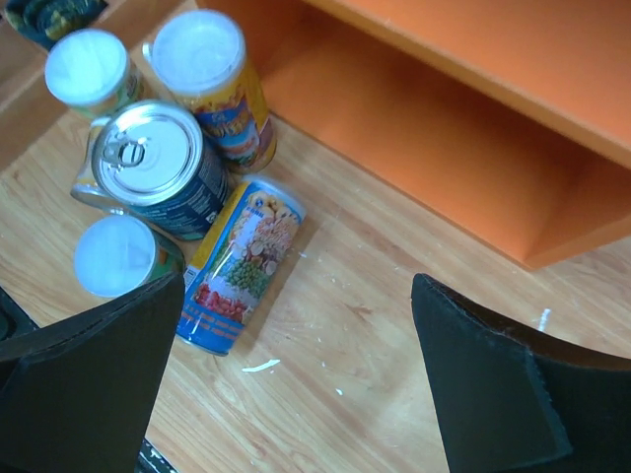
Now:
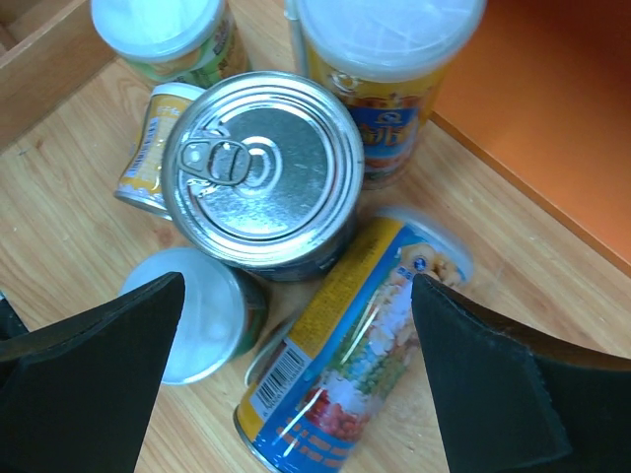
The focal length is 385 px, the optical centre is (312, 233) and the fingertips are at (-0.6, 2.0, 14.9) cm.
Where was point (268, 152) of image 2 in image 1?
[151, 144]
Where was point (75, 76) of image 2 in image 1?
[39, 125]
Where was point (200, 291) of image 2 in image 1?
[127, 240]
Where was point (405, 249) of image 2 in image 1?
[250, 196]
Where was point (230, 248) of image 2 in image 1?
[134, 198]
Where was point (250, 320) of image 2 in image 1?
[164, 258]
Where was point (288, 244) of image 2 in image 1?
[166, 191]
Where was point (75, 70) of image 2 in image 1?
[39, 121]
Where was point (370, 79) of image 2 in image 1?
[194, 97]
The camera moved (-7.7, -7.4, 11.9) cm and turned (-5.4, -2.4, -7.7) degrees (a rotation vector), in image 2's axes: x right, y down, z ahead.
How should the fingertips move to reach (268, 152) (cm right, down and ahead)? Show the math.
Match in image 1: (151, 144)
Lens distortion: small
Without the rotation = (151, 144) rotated by (5.4, 2.4, 7.7) degrees = (181, 86)
Parallax in x = 181 − 268 = -87 px
Pixels from centre = 181 − 312 = -131 px
Depth = (focal length × move right − pixels from centre × move ahead) ÷ parallax = (385 × (-7.7) − (-131) × 11.9) ÷ (-87) = (-2964.5 − (-1558.9)) ÷ (-87) = -1405.6 ÷ (-87) = 16.2 cm
Right of the camera = (x − centre x) × depth ÷ focal length = (268 − 312) × 16.2 ÷ 385 = -1.9 cm
Down from the camera = (y − centre y) × depth ÷ focal length = (152 − 233) × 16.2 ÷ 385 = -3.4 cm
From the fingertips = (right, down, depth) − fingertips = (-1.9, -3.4, 16.2) − (-0.6, 2.0, 14.9) = (-1.3, -5.4, 1.3) cm
Between the fingers? no
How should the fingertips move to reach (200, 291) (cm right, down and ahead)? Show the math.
Match in image 1: (127, 240)
Lens distortion: small
Without the rotation = (127, 240) rotated by (5.4, 2.4, 7.7) degrees = (149, 180)
Parallax in y = 180 − 291 = -111 px
Pixels from centre = 180 − 233 = -53 px
Depth = (focal length × move down − pixels from centre × move ahead) ÷ parallax = (385 × (-7.4) − (-53) × 11.9) ÷ (-111) = (-2849 − (-630.7)) ÷ (-111) = -2218.3 ÷ (-111) = 20.0 cm
Right of the camera = (x − centre x) × depth ÷ focal length = (200 − 312) × 20.0 ÷ 385 = -5.8 cm
Down from the camera = (y − centre y) × depth ÷ focal length = (291 − 233) × 20.0 ÷ 385 = 3.0 cm
From the fingertips = (right, down, depth) − fingertips = (-5.8, 3.0, 20.0) − (-0.6, 2.0, 14.9) = (-5.2, 1.0, 5.1) cm
Between the fingers? no
